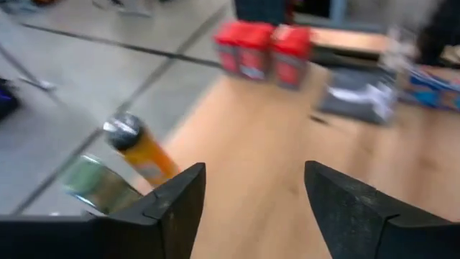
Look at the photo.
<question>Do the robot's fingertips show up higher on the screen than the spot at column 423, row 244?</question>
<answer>Yes.</answer>
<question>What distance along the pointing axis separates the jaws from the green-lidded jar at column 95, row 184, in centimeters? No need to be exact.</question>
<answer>That'd be 11 cm.</answer>
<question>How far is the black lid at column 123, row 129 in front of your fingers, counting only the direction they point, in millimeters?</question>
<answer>That'd be 153 mm.</answer>
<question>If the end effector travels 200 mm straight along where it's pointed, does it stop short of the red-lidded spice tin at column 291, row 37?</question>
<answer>yes</answer>
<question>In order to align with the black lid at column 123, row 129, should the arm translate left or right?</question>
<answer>Should be left.</answer>
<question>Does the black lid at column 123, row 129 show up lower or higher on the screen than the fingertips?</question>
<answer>The black lid at column 123, row 129 is higher in the picture.</answer>
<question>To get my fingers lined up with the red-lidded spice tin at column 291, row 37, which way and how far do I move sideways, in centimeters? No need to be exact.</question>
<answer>Something like 8 cm to the right.</answer>
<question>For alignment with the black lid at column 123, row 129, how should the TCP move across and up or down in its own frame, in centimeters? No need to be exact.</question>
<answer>Move 13 cm to the left and 3 cm down.</answer>
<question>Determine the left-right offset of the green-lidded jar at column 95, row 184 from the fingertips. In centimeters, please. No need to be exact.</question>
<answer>Something like 15 cm to the left.</answer>
